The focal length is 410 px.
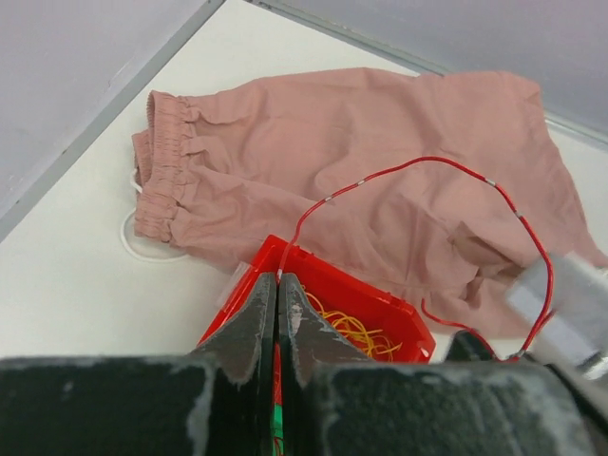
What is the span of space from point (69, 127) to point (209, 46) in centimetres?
21.6

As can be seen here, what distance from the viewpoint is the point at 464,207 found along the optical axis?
0.453 metres

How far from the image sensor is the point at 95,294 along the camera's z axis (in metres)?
0.402

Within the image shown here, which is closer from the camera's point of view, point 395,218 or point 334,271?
point 334,271

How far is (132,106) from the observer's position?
0.504 metres

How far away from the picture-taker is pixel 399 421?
31 millimetres

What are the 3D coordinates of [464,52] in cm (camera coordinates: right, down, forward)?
(23.0, -25.3, 60.2)

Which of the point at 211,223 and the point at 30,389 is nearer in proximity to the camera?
the point at 30,389

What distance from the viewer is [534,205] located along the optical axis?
19.01 inches

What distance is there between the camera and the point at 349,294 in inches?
14.27

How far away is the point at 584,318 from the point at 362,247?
0.269m

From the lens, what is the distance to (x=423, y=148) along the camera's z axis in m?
0.494

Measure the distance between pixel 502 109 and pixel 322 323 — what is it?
52.9cm

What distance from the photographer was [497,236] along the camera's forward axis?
0.412 m

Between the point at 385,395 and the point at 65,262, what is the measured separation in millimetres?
459

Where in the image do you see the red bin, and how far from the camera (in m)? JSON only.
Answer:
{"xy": [350, 290], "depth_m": 0.359}

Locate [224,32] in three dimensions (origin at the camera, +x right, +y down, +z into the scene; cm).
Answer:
(-11.3, -27.5, 57.2)

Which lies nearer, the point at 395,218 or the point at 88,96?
the point at 395,218
